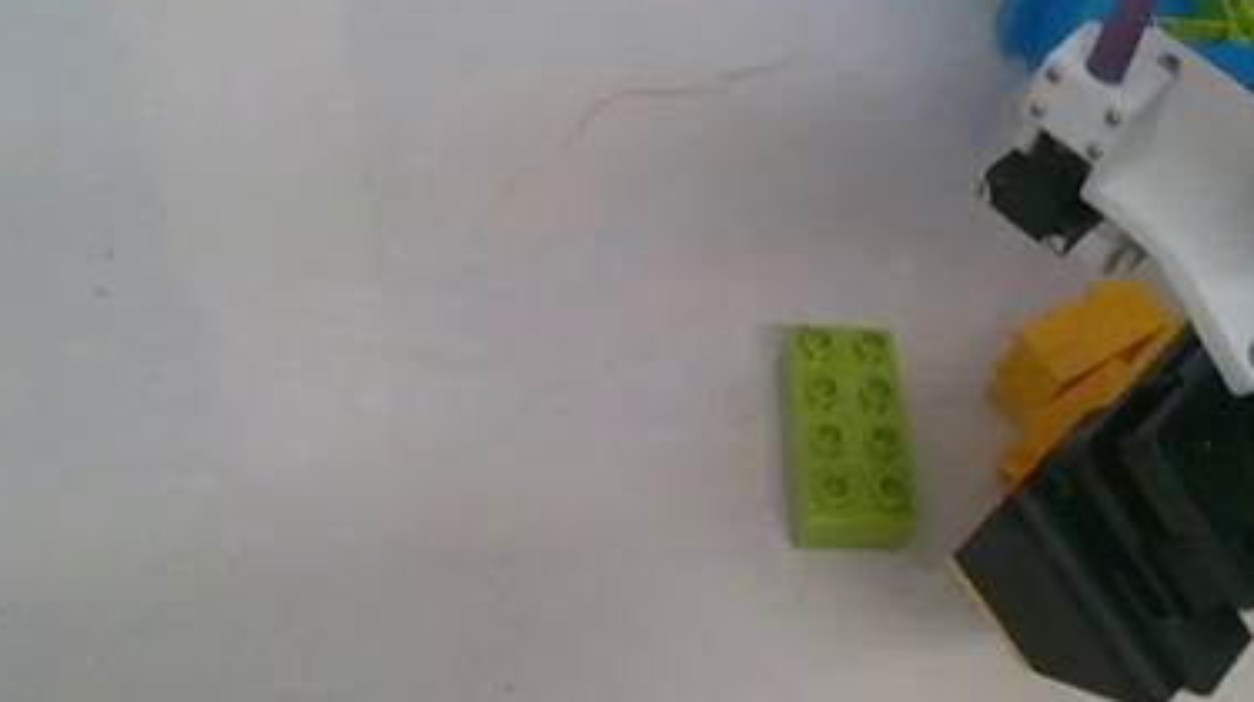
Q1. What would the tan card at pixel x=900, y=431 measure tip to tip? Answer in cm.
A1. Not visible

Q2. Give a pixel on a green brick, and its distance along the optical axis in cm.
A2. x=844, y=432, 36.7 cm

